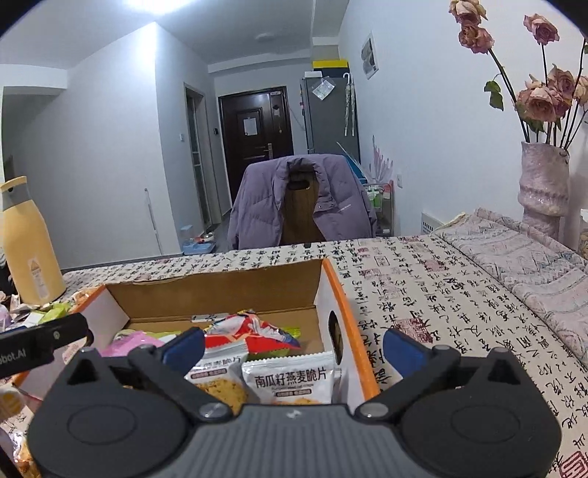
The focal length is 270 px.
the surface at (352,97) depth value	8.2 feet
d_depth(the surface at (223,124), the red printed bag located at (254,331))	12.9 feet
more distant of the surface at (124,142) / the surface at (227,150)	The surface at (227,150)
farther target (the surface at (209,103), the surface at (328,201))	The surface at (209,103)
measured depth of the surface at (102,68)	6.0 feet
